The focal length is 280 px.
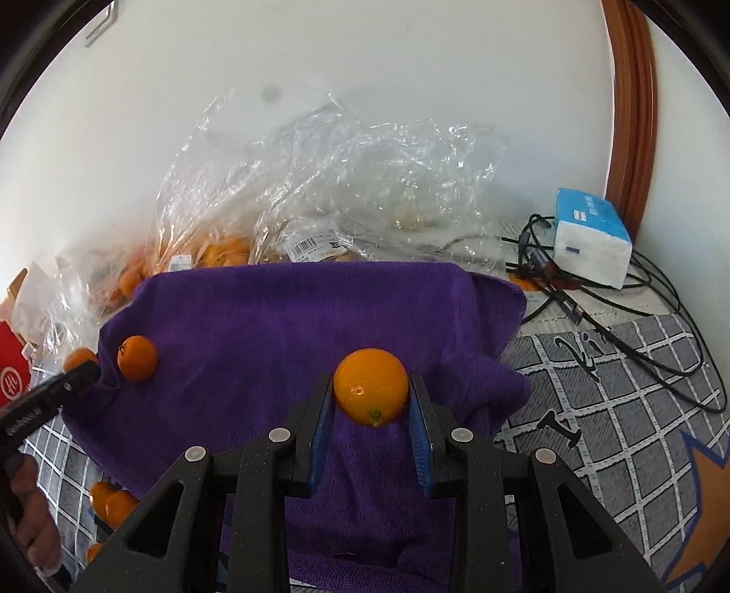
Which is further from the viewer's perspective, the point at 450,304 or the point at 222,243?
the point at 222,243

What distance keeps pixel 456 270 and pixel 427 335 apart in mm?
52

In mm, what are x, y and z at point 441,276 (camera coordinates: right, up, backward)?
(52, 25, -199)

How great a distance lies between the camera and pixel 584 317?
192 mm

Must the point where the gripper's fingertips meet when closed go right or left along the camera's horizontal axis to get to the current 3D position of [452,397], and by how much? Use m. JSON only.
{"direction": "right", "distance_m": 0.041}

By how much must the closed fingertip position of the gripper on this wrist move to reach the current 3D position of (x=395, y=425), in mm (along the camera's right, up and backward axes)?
(13, -28, -19)

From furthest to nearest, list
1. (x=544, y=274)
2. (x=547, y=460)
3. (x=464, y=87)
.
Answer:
(x=464, y=87)
(x=544, y=274)
(x=547, y=460)

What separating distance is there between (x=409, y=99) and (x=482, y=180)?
134 mm

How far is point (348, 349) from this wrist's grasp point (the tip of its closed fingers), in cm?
6.9

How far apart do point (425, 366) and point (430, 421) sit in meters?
0.095

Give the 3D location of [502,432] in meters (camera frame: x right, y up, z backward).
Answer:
(0.077, -0.071, -0.140)

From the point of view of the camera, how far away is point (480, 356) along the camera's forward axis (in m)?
0.133

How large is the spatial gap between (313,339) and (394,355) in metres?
0.063

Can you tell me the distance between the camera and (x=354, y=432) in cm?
14.8

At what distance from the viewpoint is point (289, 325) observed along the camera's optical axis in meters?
0.221

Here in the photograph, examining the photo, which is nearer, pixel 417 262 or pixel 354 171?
pixel 417 262

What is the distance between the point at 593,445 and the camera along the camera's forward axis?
0.114 meters

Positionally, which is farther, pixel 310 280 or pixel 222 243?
pixel 222 243

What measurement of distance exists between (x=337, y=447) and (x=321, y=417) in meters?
0.070

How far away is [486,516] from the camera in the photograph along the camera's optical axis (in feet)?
0.147

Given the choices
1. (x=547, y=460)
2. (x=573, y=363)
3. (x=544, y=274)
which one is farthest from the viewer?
(x=544, y=274)

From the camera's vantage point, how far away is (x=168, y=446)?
0.468 feet

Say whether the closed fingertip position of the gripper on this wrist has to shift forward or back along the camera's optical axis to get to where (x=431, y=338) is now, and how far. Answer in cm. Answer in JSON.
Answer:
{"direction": "forward", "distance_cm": 6.2}

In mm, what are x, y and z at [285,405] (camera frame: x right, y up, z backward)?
(-54, -60, -166)

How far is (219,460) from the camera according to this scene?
66 mm

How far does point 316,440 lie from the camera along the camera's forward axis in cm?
7.6

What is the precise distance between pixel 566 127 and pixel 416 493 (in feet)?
1.482
